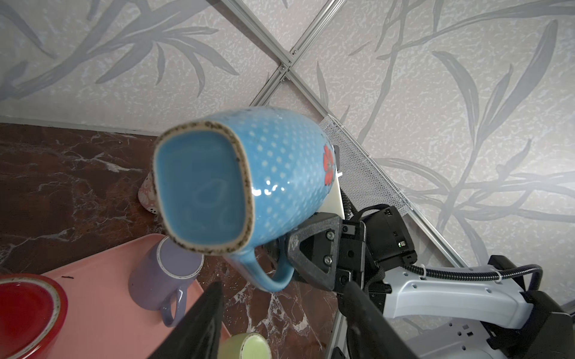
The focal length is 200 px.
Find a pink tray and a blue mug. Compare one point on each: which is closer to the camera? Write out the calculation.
Pink tray: at (108, 328), depth ≈ 27.5 cm
Blue mug: at (244, 167), depth ≈ 7.6 cm
Comparison: 7.6 < 27.5
Answer: blue mug
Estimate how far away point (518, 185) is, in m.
0.530
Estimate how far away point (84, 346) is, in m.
0.251
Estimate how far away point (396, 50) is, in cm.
61.8
